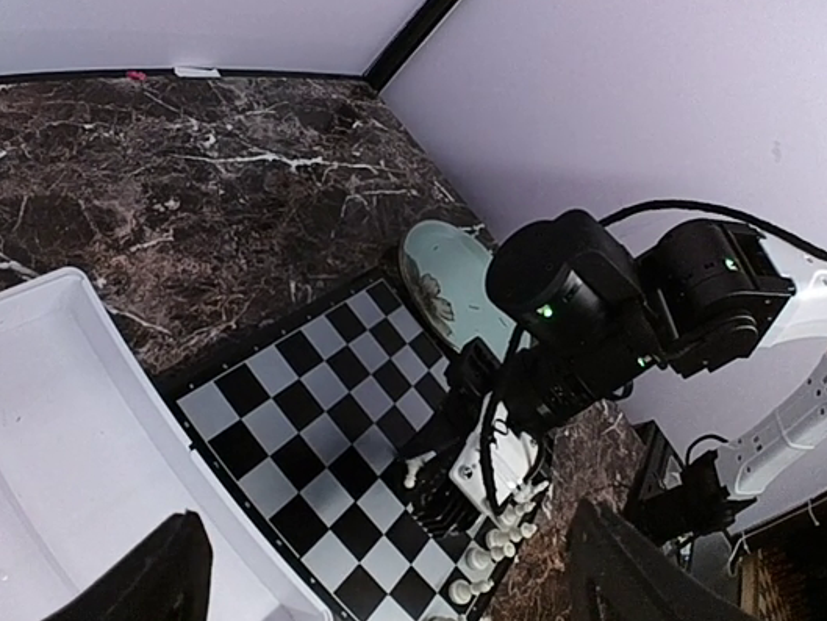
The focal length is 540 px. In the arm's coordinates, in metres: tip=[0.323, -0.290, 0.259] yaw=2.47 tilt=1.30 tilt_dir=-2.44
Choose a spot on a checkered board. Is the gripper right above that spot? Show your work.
Checkered board: at (302, 419)
Going straight down, the gripper lands at: (129, 617)
Error right in the image ≈ 0.090 m
Error up in the image ≈ 0.161 m
Image right, in the arm's axes = (cos(yaw), sin(yaw)) = (cos(2.47), sin(2.47)) = (-0.783, 0.622)
Image up, in the arm's axes = (-sin(yaw), cos(yaw)) = (-0.622, -0.783)
Move = error right * image right + error up * image up = 0.090 * (-0.783, 0.622) + 0.161 * (-0.622, -0.783) = (-0.171, -0.070) m
Goal = tip + move = (0.323, -0.290) + (-0.171, -0.070) = (0.152, -0.360) m
Distance to move = sqrt((-0.171)^2 + (-0.070)^2) = 0.185 m
Lined up (within 0.02 m)? 0.185 >= 0.02, so no
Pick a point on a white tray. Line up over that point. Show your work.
White tray: at (41, 457)
Going straight down, the gripper lands at: (129, 617)
Error right in the image ≈ -0.071 m
Error up in the image ≈ 0.075 m
Image right, in the arm's axes = (cos(yaw), sin(yaw)) = (cos(2.47), sin(2.47)) = (-0.783, 0.622)
Image up, in the arm's axes = (-sin(yaw), cos(yaw)) = (-0.622, -0.783)
Move = error right * image right + error up * image up = -0.071 * (-0.783, 0.622) + 0.075 * (-0.622, -0.783) = (0.009, -0.103) m
Goal = tip + move = (0.323, -0.290) + (0.009, -0.103) = (0.332, -0.393) m
Distance to move = sqrt(0.009^2 + (-0.103)^2) = 0.103 m
Lined up before the move (within 0.02 m)? 0.103 >= 0.02, so no
